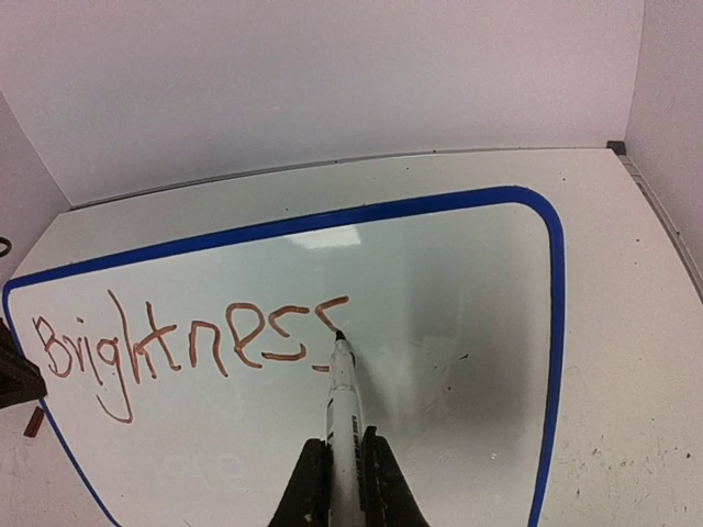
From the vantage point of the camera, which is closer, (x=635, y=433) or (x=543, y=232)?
(x=543, y=232)

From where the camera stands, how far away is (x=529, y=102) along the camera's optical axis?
453mm

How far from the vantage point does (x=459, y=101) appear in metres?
0.479

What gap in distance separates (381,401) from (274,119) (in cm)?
50.1

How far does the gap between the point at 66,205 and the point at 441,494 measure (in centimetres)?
100.8

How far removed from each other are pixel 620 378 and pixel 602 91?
0.399 metres

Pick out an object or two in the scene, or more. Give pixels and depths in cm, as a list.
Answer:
- letters (165, 346): 15.4 cm
- white marker (344, 401): 10.9 cm

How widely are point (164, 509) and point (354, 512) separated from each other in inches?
8.14

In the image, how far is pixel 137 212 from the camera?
23.87 inches

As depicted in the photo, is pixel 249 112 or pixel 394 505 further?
pixel 249 112

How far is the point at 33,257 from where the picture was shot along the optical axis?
0.622 metres

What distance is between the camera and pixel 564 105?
1.450 ft

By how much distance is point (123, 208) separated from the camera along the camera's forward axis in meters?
0.634

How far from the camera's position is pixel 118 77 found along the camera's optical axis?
0.518 meters

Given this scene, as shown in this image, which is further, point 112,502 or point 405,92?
point 405,92

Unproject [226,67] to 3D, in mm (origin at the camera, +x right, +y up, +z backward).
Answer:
(-173, 291, -493)

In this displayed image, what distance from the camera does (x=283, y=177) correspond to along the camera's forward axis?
552 millimetres

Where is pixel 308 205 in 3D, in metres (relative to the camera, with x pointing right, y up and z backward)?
(-0.045, 0.075, -0.487)
